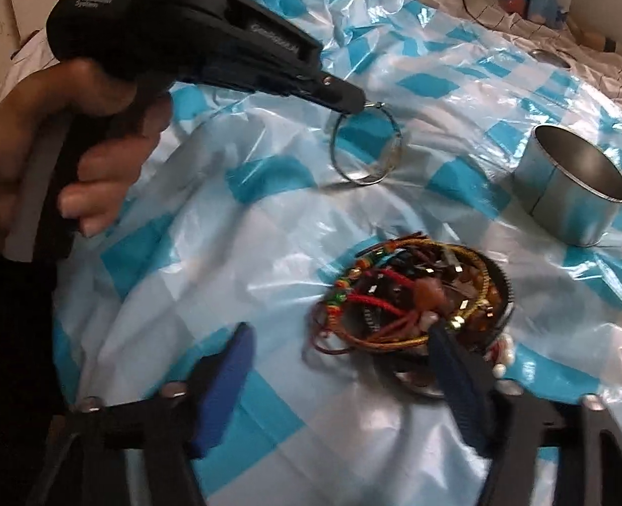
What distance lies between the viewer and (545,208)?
17.2cm

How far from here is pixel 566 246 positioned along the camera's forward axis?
166mm

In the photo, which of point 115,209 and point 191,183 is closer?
point 115,209

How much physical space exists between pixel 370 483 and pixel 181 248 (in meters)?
0.144

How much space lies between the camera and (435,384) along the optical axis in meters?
0.122

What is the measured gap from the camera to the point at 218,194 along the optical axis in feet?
0.629

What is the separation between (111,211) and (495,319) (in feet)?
0.610

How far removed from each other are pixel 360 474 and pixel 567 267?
168mm

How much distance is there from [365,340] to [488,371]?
0.063m

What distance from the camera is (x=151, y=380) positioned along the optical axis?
0.113 metres

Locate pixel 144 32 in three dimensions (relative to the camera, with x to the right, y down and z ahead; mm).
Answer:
(-61, -76, 76)

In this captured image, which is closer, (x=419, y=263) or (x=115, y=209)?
(x=115, y=209)

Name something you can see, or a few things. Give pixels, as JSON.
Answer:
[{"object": "thin silver bangle", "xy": [366, 148]}]

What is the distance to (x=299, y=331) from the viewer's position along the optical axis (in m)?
0.140

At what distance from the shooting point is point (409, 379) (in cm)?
12.6

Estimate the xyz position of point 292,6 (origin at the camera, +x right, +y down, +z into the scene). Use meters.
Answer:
(-0.036, -0.352, 0.340)

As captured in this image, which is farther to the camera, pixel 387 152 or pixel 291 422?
pixel 387 152

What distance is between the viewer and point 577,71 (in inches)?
15.27
